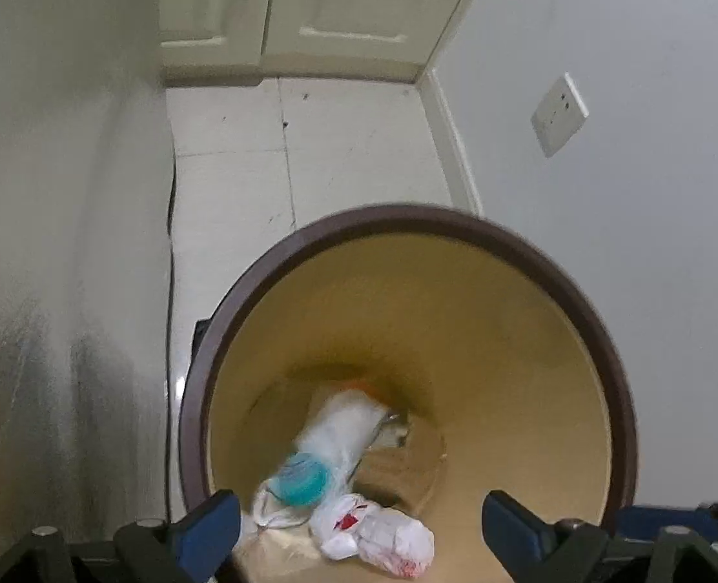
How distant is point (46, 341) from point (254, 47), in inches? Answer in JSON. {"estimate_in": 30.6}
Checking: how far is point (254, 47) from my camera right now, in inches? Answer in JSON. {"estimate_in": 32.8}
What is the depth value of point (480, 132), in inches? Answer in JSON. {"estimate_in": 32.0}
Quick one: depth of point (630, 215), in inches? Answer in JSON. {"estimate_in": 19.9}
